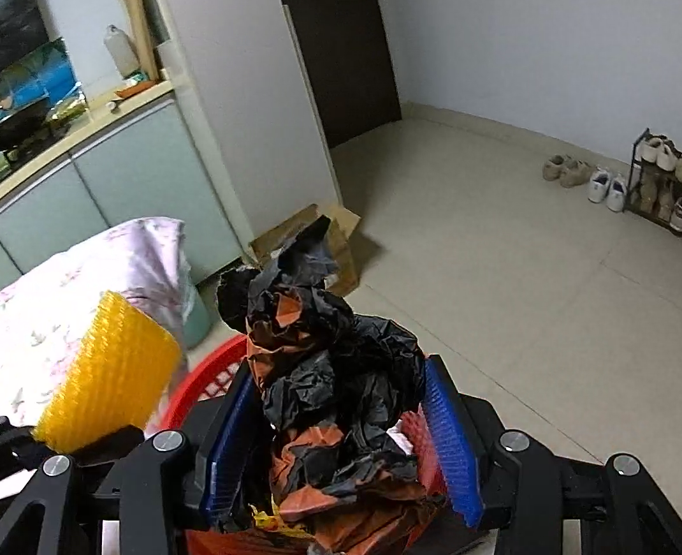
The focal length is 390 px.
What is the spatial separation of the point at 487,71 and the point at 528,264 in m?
1.126

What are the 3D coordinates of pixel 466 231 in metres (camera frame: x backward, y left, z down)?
(-1.382, -0.461, -0.169)

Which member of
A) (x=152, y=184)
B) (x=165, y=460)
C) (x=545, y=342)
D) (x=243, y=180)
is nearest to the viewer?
(x=165, y=460)

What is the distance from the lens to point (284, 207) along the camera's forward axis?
1203 millimetres

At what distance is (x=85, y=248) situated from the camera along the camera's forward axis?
0.487 m

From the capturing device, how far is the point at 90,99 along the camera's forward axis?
1.310 meters

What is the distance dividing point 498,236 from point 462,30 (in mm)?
1148

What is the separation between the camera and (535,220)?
1.337 meters

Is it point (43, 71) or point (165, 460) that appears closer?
point (165, 460)

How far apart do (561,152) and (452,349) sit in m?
1.226

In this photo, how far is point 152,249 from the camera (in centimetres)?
48.4

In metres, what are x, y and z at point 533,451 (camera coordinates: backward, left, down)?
(-0.069, -0.040, 0.037)

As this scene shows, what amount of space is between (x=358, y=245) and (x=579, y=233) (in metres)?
0.834

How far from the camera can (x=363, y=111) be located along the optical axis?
7.247ft

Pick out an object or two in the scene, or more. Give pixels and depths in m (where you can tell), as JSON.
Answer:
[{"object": "red basket", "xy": [211, 382], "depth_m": 0.296}, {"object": "shoe rack", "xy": [678, 189]}, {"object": "kitchen counter", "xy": [61, 151], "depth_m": 0.936}]

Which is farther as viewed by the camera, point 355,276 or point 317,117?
point 355,276

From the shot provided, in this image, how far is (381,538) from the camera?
0.079 meters

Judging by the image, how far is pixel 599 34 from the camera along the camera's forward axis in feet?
3.569
